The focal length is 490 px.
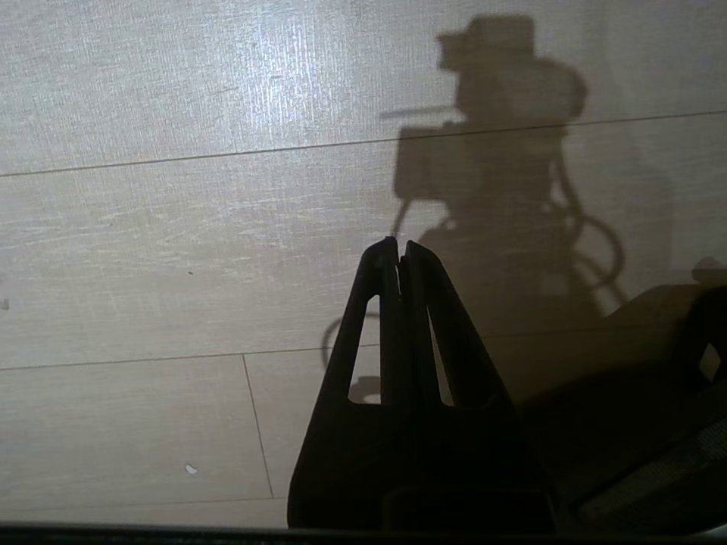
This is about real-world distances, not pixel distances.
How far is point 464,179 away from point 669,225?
0.190m

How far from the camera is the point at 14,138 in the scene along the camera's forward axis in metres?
0.413

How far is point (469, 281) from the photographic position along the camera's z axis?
1.511ft

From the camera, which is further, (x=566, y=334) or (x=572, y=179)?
(x=566, y=334)

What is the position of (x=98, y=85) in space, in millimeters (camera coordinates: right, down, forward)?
(-216, -153, 396)

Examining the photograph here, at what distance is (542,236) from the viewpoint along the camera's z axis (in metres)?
0.444

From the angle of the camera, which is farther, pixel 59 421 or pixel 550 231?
pixel 59 421

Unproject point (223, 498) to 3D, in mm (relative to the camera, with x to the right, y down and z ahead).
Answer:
(-164, 265, 568)

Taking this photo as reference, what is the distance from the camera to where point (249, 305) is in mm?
471

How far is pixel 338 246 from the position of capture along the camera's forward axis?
448mm

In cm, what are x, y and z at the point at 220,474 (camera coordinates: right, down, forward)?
(-16.3, 23.1, 55.5)

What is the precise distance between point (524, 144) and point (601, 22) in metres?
0.103

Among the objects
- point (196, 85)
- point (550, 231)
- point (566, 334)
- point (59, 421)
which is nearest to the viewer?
point (196, 85)

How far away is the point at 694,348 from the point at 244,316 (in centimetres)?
42.1

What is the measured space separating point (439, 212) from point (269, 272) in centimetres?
16.5

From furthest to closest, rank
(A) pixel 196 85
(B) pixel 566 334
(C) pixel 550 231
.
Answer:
(B) pixel 566 334 → (C) pixel 550 231 → (A) pixel 196 85

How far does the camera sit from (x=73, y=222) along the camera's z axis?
44.1 centimetres

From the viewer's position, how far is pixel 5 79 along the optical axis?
0.394 meters

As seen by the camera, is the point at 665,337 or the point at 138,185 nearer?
the point at 138,185

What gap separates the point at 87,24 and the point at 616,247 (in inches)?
18.97

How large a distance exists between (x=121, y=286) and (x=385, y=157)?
10.90 inches

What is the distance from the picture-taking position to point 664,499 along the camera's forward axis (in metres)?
0.277

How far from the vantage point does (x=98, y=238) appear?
0.446 metres
